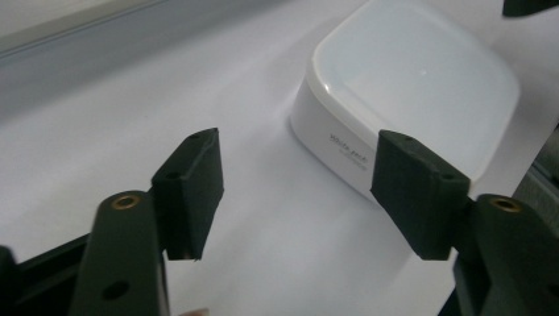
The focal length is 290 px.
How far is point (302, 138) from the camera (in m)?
0.20
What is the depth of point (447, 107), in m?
0.17
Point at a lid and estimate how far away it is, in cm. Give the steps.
Position in the image: (406, 77)
Endpoints: (335, 29), (498, 145)
Span in pixels = √((498 − 335)² + (145 − 29)²) = 200 px
True span ≈ 11.8 cm
Depth = focal length × true span ÷ span in pixels = 290 × 11.8 ÷ 200 = 17.1 cm
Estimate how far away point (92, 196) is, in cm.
15.8
